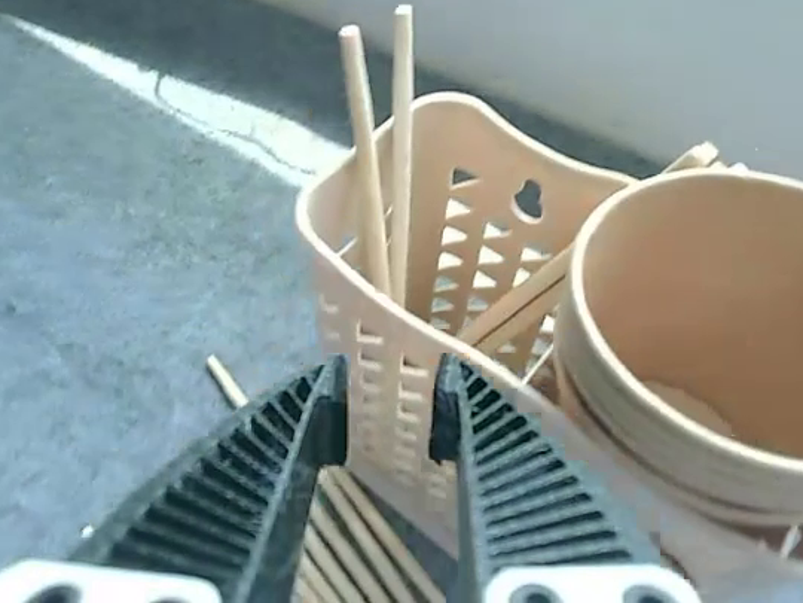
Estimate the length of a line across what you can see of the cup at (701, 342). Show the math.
True size ≈ 7.5 cm
Edge pixels: (701, 168), (701, 511)
Size in the image = 511 - 168 = 343 px
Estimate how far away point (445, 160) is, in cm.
22.0
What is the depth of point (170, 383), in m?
0.313
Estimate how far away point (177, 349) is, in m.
0.324
